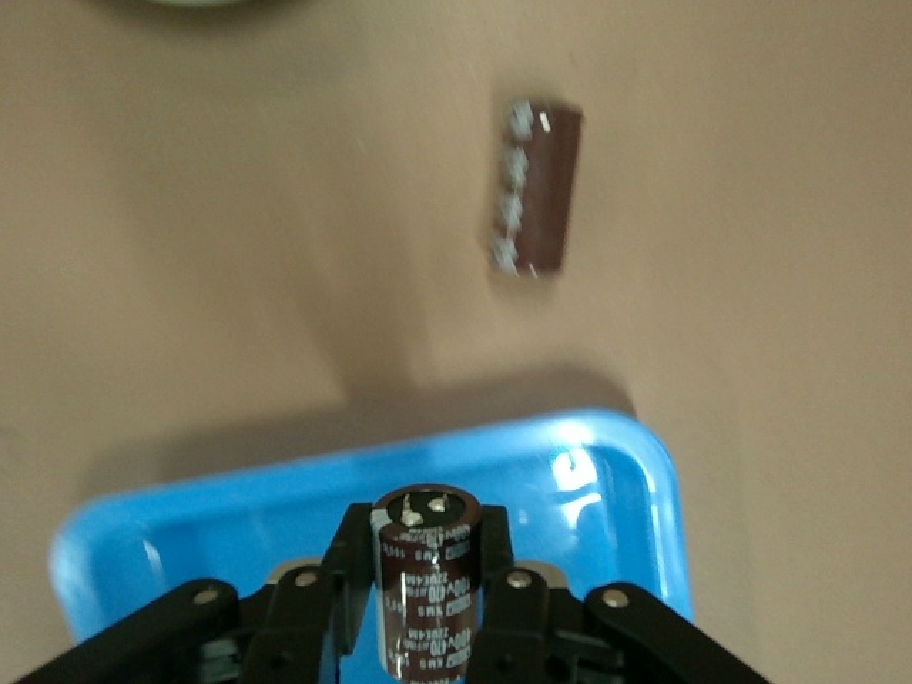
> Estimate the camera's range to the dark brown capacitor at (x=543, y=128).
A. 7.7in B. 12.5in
A
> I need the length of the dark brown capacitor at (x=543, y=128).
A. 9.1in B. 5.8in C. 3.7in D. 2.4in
D
